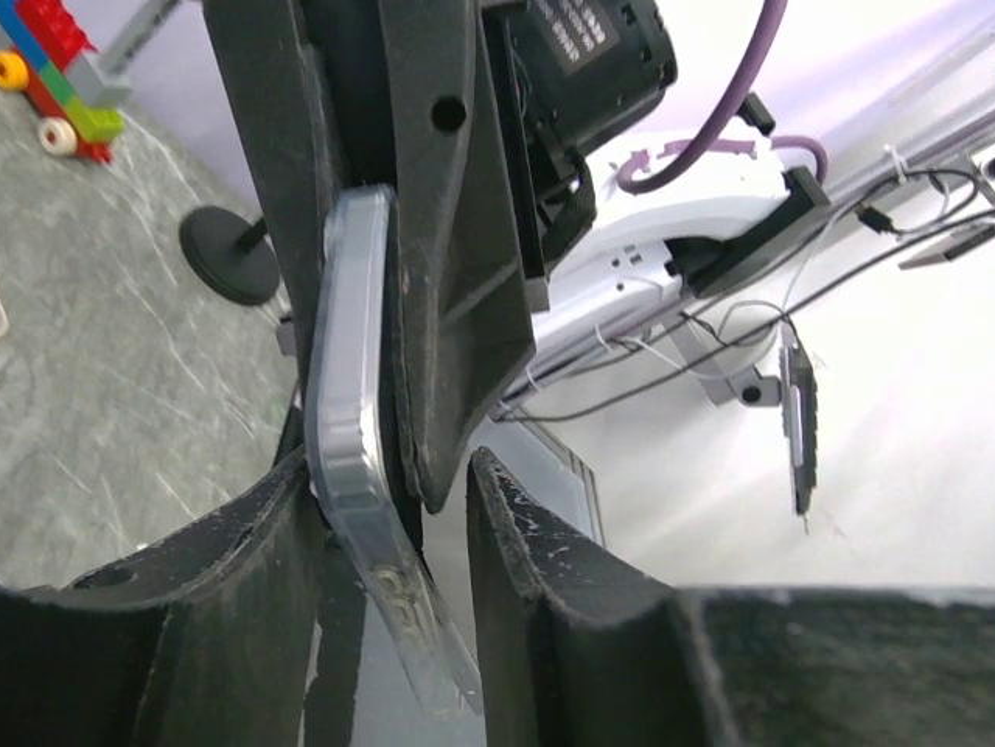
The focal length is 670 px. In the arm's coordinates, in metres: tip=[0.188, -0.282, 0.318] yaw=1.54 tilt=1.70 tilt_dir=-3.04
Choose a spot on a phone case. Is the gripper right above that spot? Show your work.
Phone case: pixel (347, 374)
Where the gripper would land: (398, 456)
Offset right in the picture ≈ -0.034 m
Offset up in the picture ≈ -0.022 m, after correcting for the viewing angle (in raw pixels, the point is above the landing spot)
Picture right, in the arm's axes = (cos(yaw), sin(yaw)) = (cos(1.54), sin(1.54)) = (0.031, 1.000)
Picture up, in the arm's axes = (-sin(yaw), cos(yaw)) = (-1.000, 0.031)
Move = offset right × picture right + offset up × picture up = -0.034 × (0.031, 1.000) + (-0.022) × (-1.000, 0.031) = (0.021, -0.035) m
Target = tip + move = (0.188, -0.282) + (0.021, -0.035) = (0.209, -0.317) m
Distance to move = √(0.021² + (-0.035)²) = 0.041 m
Lined up (within 0.02 m)? 0.041 ≥ 0.02, so no
